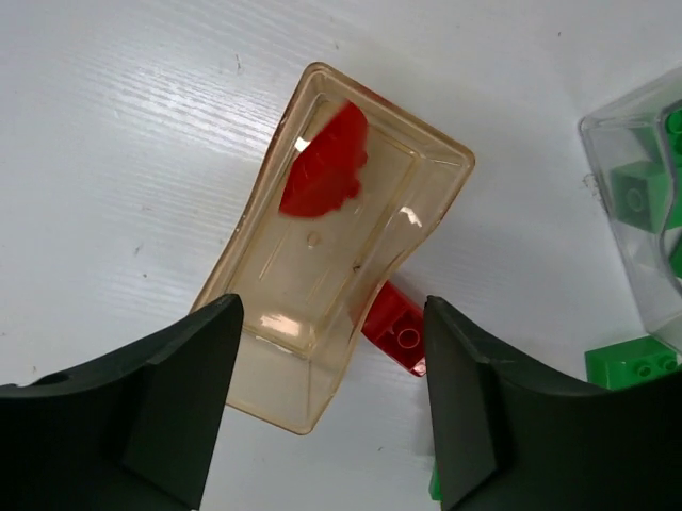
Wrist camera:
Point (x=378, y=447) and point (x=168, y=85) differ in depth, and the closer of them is point (x=168, y=85).
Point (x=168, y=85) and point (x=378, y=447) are 0.27 metres apart.
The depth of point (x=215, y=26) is 0.22 metres.
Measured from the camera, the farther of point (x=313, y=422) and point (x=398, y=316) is point (x=398, y=316).
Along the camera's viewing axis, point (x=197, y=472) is 0.11 metres out.
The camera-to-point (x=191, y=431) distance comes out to 0.11 metres.
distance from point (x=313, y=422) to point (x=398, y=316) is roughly 0.08 metres
